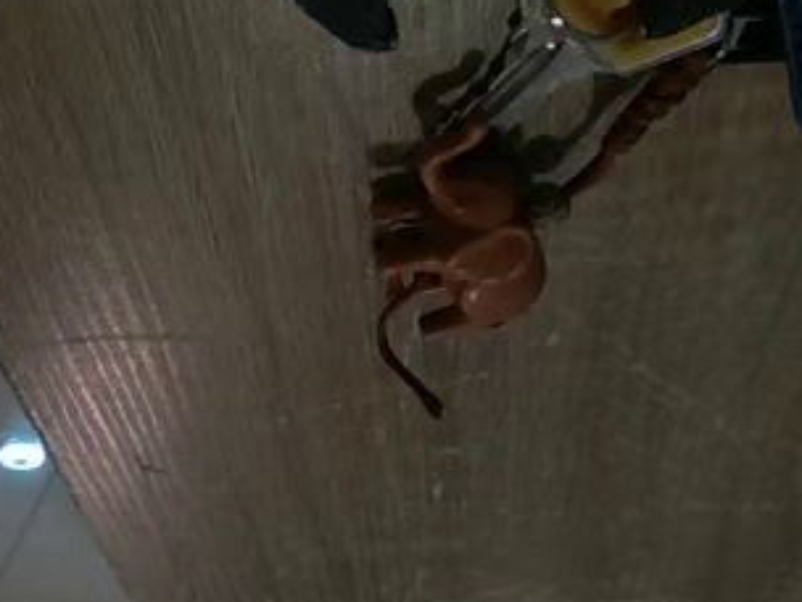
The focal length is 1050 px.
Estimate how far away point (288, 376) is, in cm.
19.3
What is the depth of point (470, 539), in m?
0.249
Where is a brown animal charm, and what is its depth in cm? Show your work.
Location: (452, 228)
Edge pixels: (380, 271), (544, 264)
Span in pixels = sqrt((544 - 380)^2 + (271 - 264)^2) = 164 px
Real span: about 2.5 cm
Depth = focal length * real span / span in pixels = 1050 * 2.5 / 164 = 16.0 cm
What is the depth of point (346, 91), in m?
0.145
